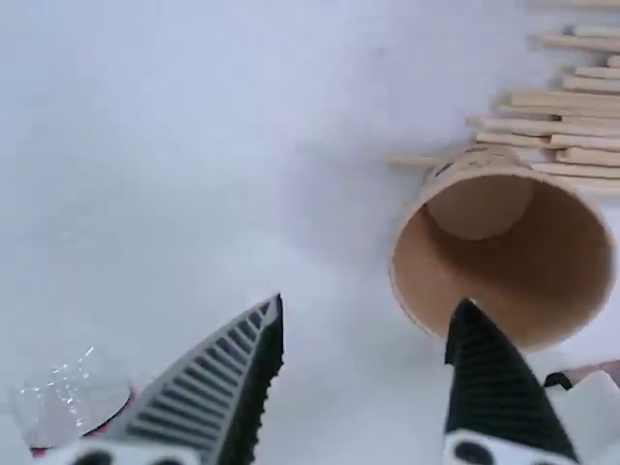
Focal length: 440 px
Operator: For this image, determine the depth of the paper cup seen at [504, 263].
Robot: I'd estimate 21.1 centimetres.
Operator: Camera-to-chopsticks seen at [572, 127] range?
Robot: 21.9 centimetres from the camera.
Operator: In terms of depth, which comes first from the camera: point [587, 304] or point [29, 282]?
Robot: The nearer one is point [587, 304].
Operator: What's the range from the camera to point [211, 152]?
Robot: Somewhere near 26.6 centimetres.
